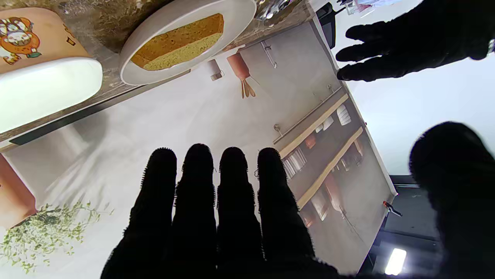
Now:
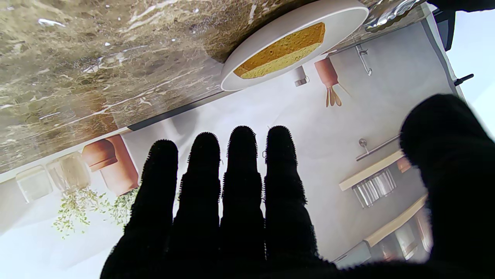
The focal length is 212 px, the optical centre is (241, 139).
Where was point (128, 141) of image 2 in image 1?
[14, 158]
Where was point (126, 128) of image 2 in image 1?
[7, 142]
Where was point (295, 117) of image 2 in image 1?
[214, 111]
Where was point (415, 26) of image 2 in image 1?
[306, 26]
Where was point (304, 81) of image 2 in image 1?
[219, 75]
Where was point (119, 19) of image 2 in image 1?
out of view
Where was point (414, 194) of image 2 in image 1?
[321, 166]
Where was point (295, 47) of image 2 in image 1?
[196, 36]
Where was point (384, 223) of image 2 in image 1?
[303, 193]
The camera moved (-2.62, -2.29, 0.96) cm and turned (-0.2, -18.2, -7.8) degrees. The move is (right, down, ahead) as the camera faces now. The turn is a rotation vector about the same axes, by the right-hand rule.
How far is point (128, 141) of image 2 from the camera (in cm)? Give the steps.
Same point in image 1: (14, 158)
Lens distortion: too large to triangulate
Depth ≈ 60.9 cm
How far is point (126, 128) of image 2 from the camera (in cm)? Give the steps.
Same point in image 1: (7, 142)
Lens distortion: too large to triangulate
Depth ≈ 58.7 cm
